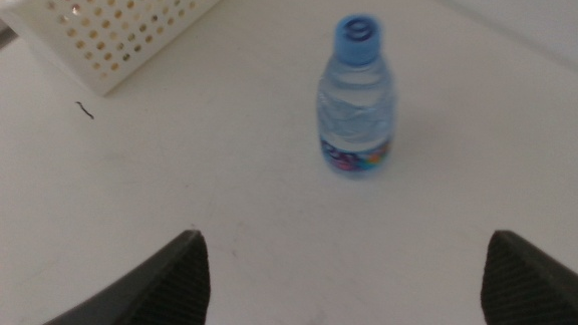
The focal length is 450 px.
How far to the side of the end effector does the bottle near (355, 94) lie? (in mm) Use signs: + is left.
-16
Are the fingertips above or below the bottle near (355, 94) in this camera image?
below
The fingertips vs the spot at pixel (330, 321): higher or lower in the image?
higher
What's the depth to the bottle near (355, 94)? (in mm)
307
